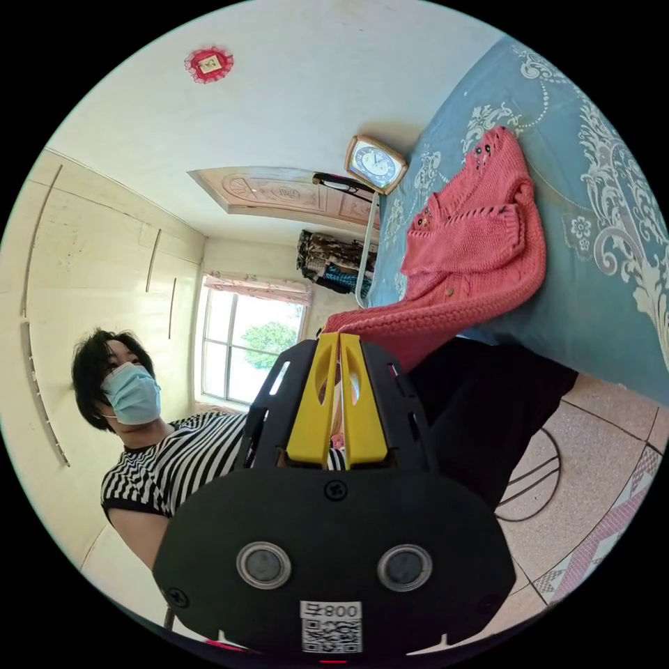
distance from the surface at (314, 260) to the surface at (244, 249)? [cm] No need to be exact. 160
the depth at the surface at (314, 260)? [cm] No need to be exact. 238
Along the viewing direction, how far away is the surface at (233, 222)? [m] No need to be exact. 2.31
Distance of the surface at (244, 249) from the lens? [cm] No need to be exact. 302
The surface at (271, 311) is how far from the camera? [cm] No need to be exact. 338
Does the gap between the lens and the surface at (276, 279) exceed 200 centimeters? yes
